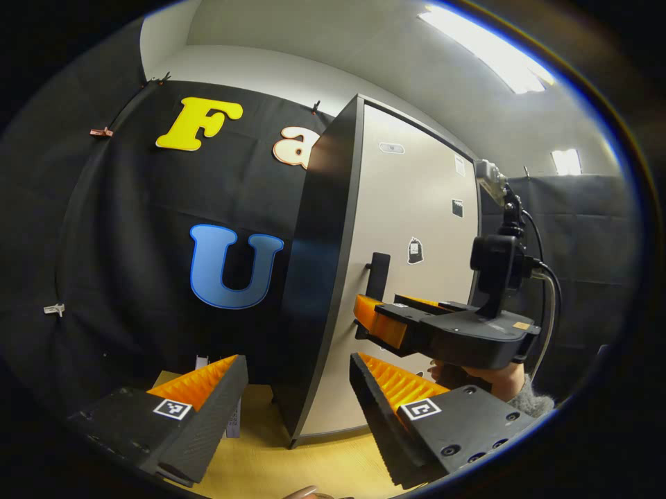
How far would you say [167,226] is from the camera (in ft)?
1.830

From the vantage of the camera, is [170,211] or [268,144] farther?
[268,144]

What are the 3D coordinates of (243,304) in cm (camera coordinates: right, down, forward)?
(-29.4, 21.2, 67.9)

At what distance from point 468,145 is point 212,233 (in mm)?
3048

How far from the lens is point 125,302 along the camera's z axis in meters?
0.459

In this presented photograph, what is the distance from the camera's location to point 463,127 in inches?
74.12

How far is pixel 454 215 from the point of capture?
427 mm

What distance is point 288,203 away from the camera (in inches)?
30.72

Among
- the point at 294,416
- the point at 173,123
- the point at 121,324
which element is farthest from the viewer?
the point at 173,123

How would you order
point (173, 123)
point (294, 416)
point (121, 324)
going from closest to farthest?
point (294, 416) → point (121, 324) → point (173, 123)

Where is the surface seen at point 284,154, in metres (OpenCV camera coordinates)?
(-0.179, -0.429, 0.784)

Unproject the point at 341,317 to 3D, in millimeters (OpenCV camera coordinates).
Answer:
(16, 116, 323)

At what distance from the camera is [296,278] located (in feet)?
1.718

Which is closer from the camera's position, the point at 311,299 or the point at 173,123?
the point at 311,299

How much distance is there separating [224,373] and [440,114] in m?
2.768

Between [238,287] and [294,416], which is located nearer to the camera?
[294,416]

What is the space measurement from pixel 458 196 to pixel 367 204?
26.3 cm

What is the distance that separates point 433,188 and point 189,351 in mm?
885

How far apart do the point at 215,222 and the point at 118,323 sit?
54.2 centimetres

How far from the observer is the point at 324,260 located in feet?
1.238

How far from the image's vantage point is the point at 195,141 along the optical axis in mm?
602

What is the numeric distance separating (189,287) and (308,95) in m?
1.194

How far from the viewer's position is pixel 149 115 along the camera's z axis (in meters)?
0.482
